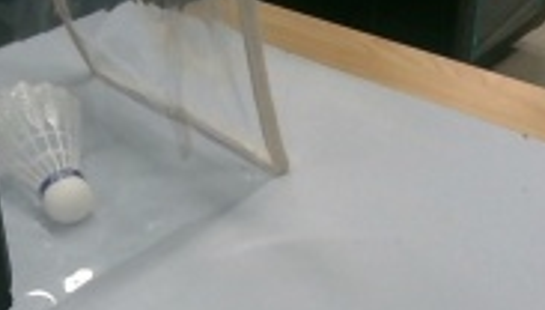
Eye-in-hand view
[request] How much further from the camera does the point at column 34, row 64 appear to be than the point at column 495, row 165? Give it in centimetres. Digits only.
[reply] 14.8
[request] The point at column 302, row 117 — depth? Give it in centimetres. Digits only.
[reply] 43.4
[request] The point at column 409, row 141 vs the point at column 504, row 16, which is nearer the lens?
[reply] point at column 409, row 141
[request] For the point at column 531, row 19 and the point at column 469, row 192, how much farther from the camera is the first? Give it in centimetres. Digits only.
[reply] 165.8
[request] Measure how far the point at column 495, row 165 and the point at column 531, row 19 are from each other. Give it in centimetres. Digits only.
[reply] 182.4
